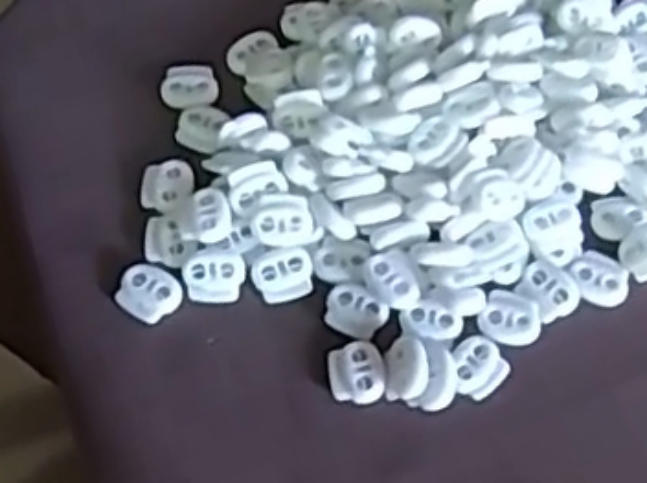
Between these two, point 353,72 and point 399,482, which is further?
point 353,72

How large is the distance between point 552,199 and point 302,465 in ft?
0.441

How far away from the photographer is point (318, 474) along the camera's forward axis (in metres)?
0.370

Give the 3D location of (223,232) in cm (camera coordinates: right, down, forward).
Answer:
(-3.7, -0.3, 39.7)

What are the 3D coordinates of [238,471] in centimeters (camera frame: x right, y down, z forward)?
(-2.9, 7.9, 37.4)

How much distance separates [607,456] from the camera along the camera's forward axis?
367mm

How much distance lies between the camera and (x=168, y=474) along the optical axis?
376 millimetres

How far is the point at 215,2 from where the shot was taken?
0.449 m

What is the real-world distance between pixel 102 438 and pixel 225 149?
116 mm

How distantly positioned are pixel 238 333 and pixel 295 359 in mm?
23

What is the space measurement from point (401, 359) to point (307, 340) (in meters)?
0.035

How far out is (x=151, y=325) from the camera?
0.386 meters

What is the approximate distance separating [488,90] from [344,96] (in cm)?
5.5

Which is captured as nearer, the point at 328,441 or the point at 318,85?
the point at 328,441

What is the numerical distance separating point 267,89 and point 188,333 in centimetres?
10.1

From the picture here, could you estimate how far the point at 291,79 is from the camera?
1.385ft

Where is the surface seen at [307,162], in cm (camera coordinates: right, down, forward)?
(-0.6, -2.9, 40.3)

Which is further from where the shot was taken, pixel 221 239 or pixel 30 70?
pixel 30 70

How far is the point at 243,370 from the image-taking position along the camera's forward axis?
38.3 centimetres

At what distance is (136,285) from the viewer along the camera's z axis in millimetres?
388

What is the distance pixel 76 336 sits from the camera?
382 millimetres
